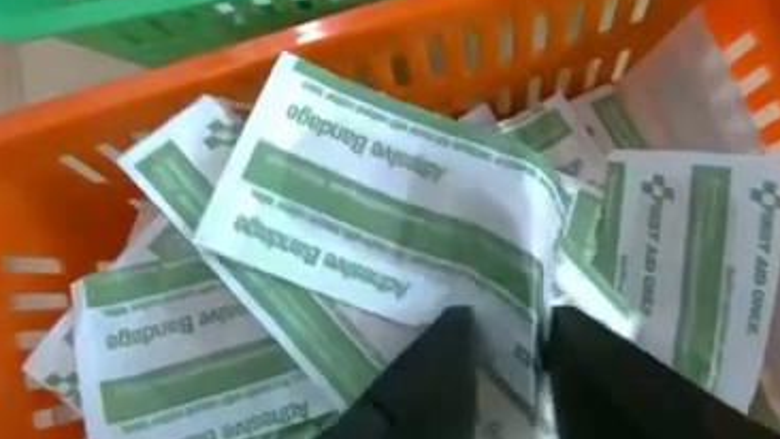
### Which piece, left or right, would the top strip packet near (495,331) land in if the picture were sliced top to bottom at a point between the top strip packet near (495,331) and the green-and-white strip packet near (367,214)?
Right.

### A person stands across from the camera looking straight at it. To that person, is the top strip packet near (495,331) on the right or left side of the green-and-white strip packet near (367,214)?
Left.

